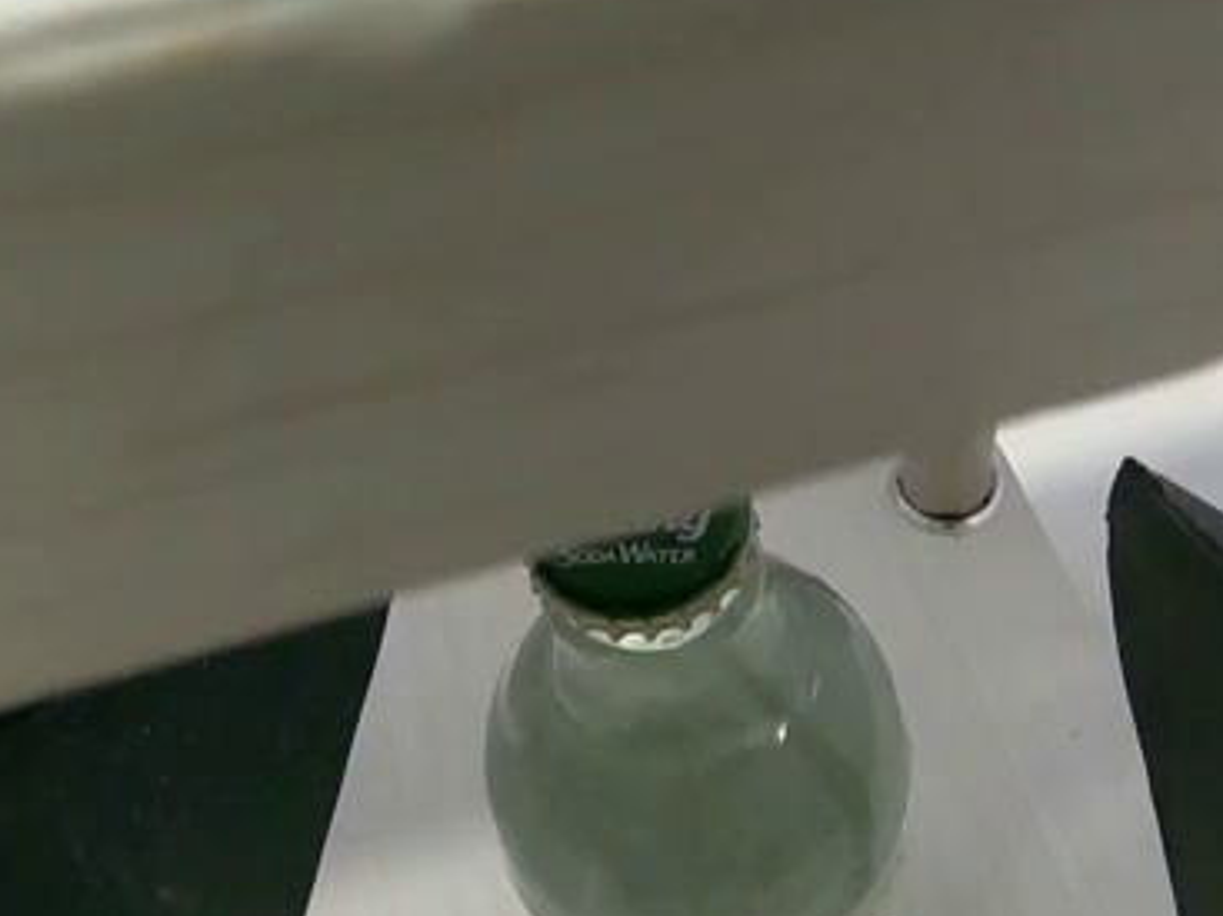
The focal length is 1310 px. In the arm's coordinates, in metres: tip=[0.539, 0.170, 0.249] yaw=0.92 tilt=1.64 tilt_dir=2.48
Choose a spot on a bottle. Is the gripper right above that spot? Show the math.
Bottle: at (701, 751)
Going straight down, the gripper lands at: (762, 598)
Offset right in the picture ~ -0.010 m
Offset up in the picture ~ -0.008 m
Picture right, in the arm's axes = (cos(yaw), sin(yaw)) = (cos(0.92), sin(0.92)) = (0.606, 0.796)
Picture up, in the arm's axes = (-sin(yaw), cos(yaw)) = (-0.796, 0.606)
Move = offset right * picture right + offset up * picture up = -0.010 * (0.606, 0.796) + (-0.008) * (-0.796, 0.606) = (0.000, -0.013) m
Target = tip + move = (0.539, 0.170) + (0.000, -0.013) = (0.539, 0.157) m
Length of the move = sqrt(0.000**2 + (-0.013)**2) = 0.013 m
Lined up (within 0.02 m)? 0.013 < 0.02, so yes
